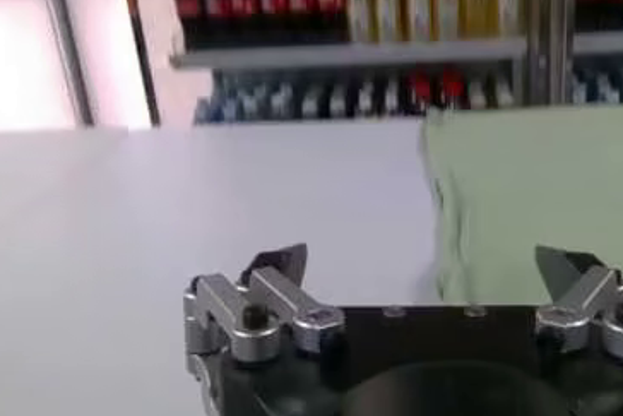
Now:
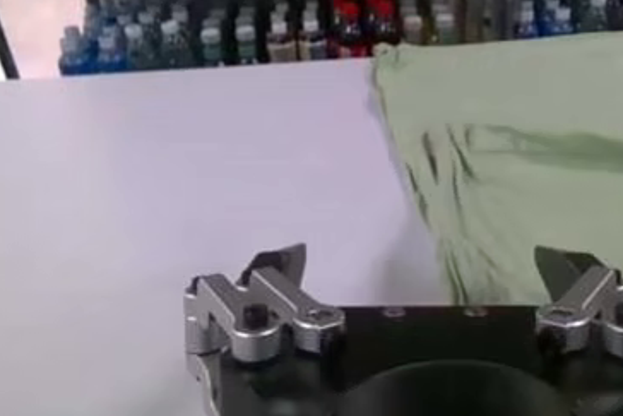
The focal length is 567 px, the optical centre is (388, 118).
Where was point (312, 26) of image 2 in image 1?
[392, 102]
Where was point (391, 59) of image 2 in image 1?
[436, 120]
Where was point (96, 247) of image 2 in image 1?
[244, 215]
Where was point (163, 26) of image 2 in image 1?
[272, 99]
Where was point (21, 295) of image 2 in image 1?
[206, 233]
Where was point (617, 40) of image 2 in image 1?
[603, 112]
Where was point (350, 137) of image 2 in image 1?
[397, 167]
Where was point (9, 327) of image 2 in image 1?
[202, 246]
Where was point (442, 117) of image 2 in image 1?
[460, 157]
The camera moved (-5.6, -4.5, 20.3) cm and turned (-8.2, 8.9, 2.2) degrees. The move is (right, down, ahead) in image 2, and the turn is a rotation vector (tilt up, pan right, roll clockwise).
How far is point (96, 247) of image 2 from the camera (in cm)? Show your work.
In image 1: (244, 215)
Lens distortion: small
Corrected for the turn = (244, 215) rotated by (8.2, -8.9, -2.2) degrees = (151, 143)
Shift in y = 143 − 247 = -104 px
Pixels from centre = 143 − 118 = 25 px
Depth = (focal length × move down − pixels from centre × move ahead) / shift = (567 × (-4.5) − 25 × 20.3) / (-104) = (-2551.5 − 507.5) / (-104) = -3059 / (-104) = 29.4 cm
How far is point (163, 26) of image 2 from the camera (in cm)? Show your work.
In image 1: (272, 99)
Lens distortion: small
Corrected for the turn = (272, 99) rotated by (8.2, -8.9, -2.2) degrees = (171, 20)
Shift in x = 171 − 163 = 8 px, too small to triangulate
Depth by eye ≈ 118.0 cm
